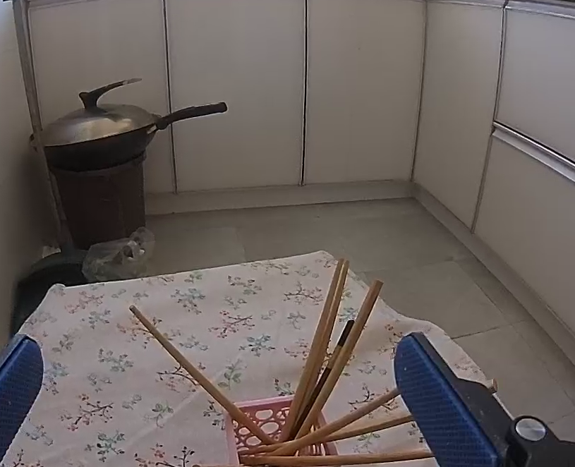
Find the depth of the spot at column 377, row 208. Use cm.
149.4 cm

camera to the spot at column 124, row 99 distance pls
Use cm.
114.7 cm

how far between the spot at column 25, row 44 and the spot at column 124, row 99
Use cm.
44.9 cm

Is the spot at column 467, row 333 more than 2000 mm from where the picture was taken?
no

